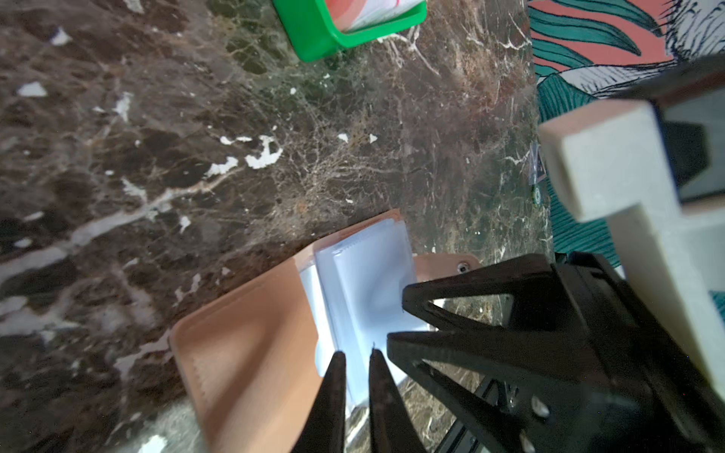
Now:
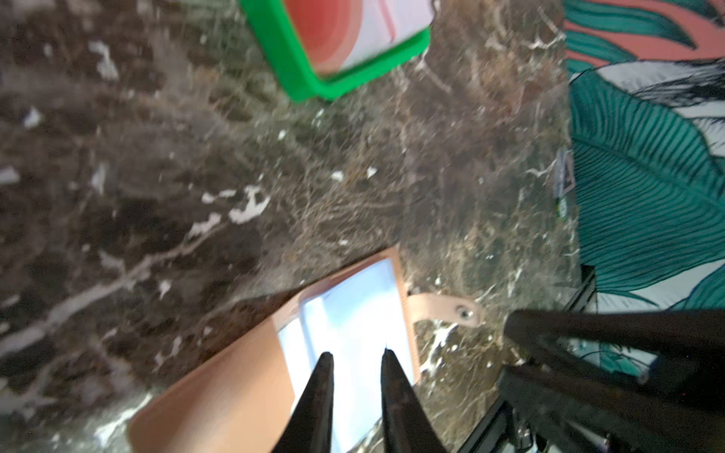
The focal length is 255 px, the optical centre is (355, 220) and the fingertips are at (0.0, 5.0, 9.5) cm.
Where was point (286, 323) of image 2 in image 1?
[305, 267]
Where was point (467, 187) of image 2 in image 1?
[456, 165]
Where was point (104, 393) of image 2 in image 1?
[124, 323]
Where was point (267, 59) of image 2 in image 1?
[280, 18]
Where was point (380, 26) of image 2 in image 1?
out of view
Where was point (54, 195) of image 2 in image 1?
[80, 116]
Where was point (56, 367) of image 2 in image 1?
[77, 291]
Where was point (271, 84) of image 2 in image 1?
[283, 42]
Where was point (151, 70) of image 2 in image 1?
[174, 10]
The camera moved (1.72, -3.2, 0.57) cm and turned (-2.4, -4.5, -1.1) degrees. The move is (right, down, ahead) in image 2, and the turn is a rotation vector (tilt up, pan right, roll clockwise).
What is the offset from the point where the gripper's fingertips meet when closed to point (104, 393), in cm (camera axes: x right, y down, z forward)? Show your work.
In image 1: (124, 323)
Lens distortion: small
Corrected for the turn = (124, 323) rotated by (2.4, 4.5, 1.1) degrees = (159, 301)
Shift in y = 301 − 393 = -92 px
Pixels from centre = 301 − 220 = 81 px
Depth = (focal length × move down − pixels from centre × move ahead) ÷ shift = (255 × (-3.2) − 81 × 0.57) ÷ (-92) = (-816 − 46.17) ÷ (-92) = -862.17 ÷ (-92) = 9.4 cm
Right of the camera ≈ -9.3 cm
Down from the camera ≈ 6.0 cm
Offset = (right, down, depth) − fingertips = (-9.3, 6.0, 9.4) − (0.0, 5.0, 9.5) = (-9.3, 1.0, -0.1) cm
Between the fingers? no
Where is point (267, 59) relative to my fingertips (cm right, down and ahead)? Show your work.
In image 1: (280, 18)
Lens distortion: small
Corrected for the turn = (280, 18) rotated by (2.4, 4.5, 1.1) degrees = (303, 3)
Shift in y = 3 − 59 = -56 px
Pixels from centre = 3 − 220 = -217 px
Depth = (focal length × move down − pixels from centre × move ahead) ÷ shift = (255 × (-3.2) − (-217) × 0.57) ÷ (-56) = (-816 − (-123.69)) ÷ (-56) = -692.31 ÷ (-56) = 12.4 cm
Right of the camera ≈ -4.3 cm
Down from the camera ≈ -7.3 cm
Offset = (right, down, depth) − fingertips = (-4.3, -7.3, 12.4) − (0.0, 5.0, 9.5) = (-4.3, -12.3, 2.9) cm
Between the fingers? no
